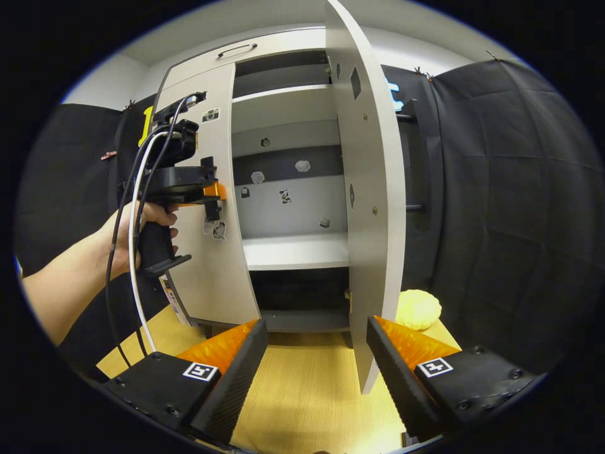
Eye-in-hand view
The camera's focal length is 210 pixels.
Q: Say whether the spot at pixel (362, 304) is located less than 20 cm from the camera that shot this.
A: nope
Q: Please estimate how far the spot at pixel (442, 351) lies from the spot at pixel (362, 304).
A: Roughly 199 mm in a straight line.
